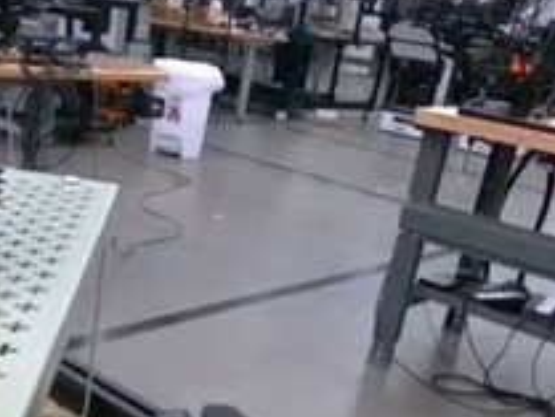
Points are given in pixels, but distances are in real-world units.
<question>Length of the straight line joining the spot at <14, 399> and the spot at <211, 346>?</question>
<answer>That's roughly 2.58m.</answer>
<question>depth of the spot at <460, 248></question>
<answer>2.65m from the camera.</answer>
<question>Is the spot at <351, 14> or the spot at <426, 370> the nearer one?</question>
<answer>The spot at <426, 370> is nearer the lens.</answer>
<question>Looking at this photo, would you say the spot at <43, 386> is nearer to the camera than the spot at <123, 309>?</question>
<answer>yes</answer>
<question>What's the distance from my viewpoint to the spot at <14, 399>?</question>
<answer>0.19m.</answer>
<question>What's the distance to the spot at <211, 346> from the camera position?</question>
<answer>Roughly 2.73m from the viewpoint.</answer>
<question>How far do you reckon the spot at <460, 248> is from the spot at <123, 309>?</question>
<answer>I get 1.04m.</answer>
